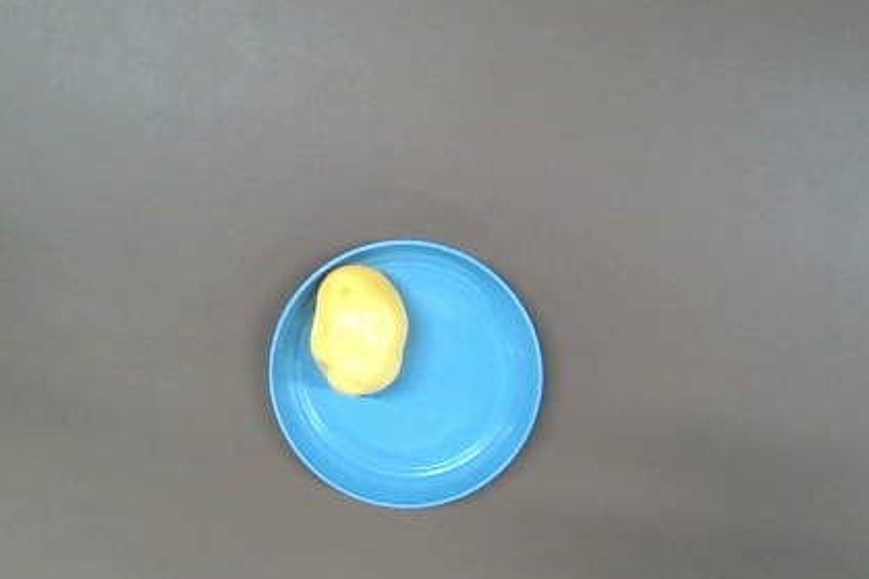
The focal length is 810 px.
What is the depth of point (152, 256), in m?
0.596
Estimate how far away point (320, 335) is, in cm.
55.9
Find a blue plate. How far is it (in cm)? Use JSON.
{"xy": [424, 443], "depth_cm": 61.3}
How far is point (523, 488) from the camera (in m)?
0.622
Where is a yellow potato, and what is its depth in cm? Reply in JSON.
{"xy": [357, 333], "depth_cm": 55.2}
